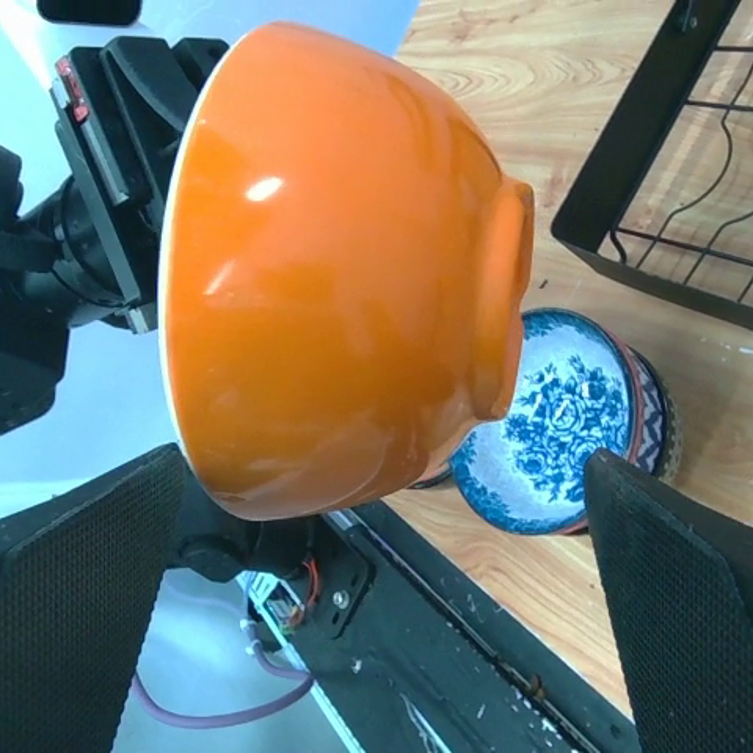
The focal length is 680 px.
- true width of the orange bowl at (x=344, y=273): 6.8cm
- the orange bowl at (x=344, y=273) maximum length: 9.5cm
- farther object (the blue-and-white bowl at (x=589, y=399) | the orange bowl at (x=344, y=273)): The blue-and-white bowl
